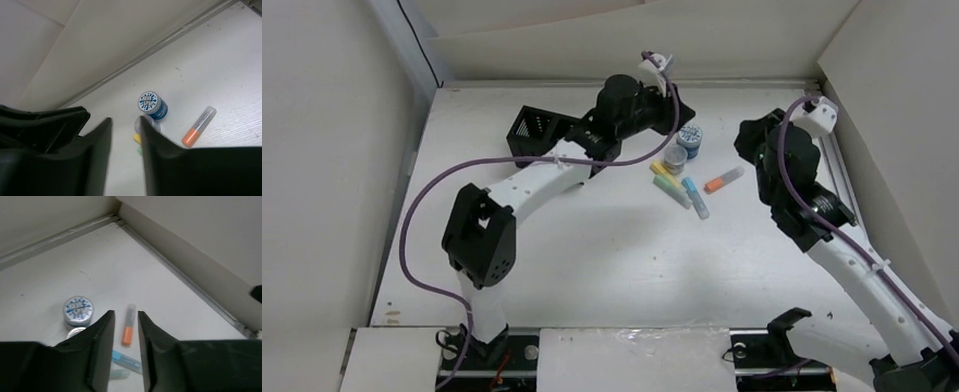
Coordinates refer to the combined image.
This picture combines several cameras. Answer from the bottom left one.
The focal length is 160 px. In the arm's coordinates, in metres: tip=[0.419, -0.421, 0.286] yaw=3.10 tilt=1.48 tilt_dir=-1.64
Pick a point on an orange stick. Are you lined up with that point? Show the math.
Orange stick: at (128, 334)
Where the gripper would land, going straight down: (93, 364)
Gap right in the picture ≈ 0.076 m
Gap up in the picture ≈ 0.075 m
Picture right, in the arm's axes = (cos(yaw), sin(yaw)) = (cos(3.10), sin(3.10)) = (-0.999, 0.042)
Picture up, in the arm's axes = (-sin(yaw), cos(yaw)) = (-0.042, -0.999)
Move = gap right × picture right + gap up × picture up = 0.076 × (-0.999, 0.042) + 0.075 × (-0.042, -0.999) = (-0.079, -0.072) m
Goal = tip + move = (0.419, -0.421) + (-0.079, -0.072) = (0.340, -0.493) m
Distance to move = √((-0.079)² + (-0.072)²) = 0.107 m
Lined up (within 0.02 m)? 0.107 ≥ 0.02, so no
